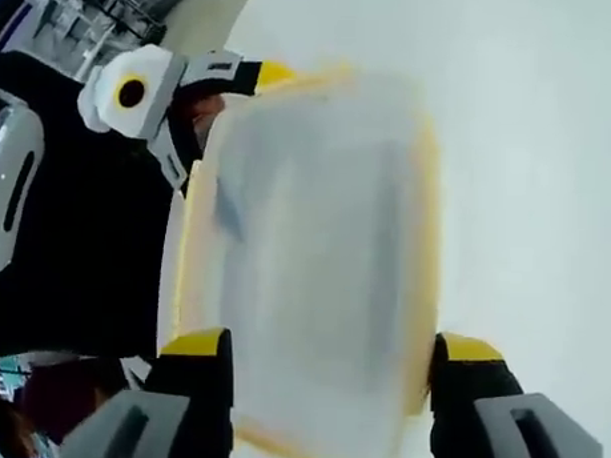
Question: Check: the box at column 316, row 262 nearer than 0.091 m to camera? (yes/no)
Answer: no

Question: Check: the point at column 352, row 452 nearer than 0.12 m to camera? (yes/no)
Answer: no

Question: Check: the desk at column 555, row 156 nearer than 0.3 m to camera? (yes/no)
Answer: yes

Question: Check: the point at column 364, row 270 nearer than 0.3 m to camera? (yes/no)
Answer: yes

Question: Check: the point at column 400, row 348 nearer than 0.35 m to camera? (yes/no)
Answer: yes

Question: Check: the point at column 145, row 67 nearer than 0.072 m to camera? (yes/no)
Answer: no

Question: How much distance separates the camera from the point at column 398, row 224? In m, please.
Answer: about 0.181 m

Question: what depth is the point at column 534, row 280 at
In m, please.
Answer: about 0.131 m

